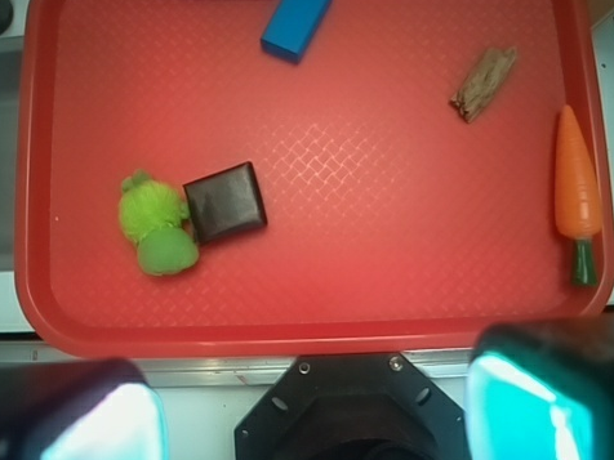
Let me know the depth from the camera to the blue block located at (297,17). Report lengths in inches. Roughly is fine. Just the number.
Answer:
12
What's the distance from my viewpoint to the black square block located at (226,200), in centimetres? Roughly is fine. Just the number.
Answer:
30
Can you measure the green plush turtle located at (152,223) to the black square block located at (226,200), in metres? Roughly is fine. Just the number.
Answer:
0.05
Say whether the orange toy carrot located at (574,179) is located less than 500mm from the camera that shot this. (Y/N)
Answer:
Y.
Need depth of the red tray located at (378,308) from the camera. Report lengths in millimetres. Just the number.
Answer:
302
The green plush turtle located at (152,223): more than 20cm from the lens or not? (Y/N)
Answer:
Y.
